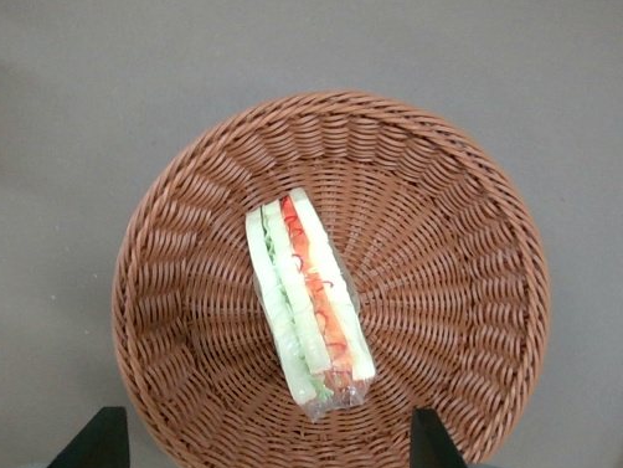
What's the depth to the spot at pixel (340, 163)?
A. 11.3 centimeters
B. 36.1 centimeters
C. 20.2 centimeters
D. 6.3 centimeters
B.

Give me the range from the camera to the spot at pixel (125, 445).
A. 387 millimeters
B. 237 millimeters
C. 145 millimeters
C.

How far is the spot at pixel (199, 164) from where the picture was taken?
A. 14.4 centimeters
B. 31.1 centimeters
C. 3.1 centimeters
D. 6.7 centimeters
B.

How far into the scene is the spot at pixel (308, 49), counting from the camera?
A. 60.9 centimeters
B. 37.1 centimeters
B.

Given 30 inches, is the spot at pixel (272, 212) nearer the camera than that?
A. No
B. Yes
B.

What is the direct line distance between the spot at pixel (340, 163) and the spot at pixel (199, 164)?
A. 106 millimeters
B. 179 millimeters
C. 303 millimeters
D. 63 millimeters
A.

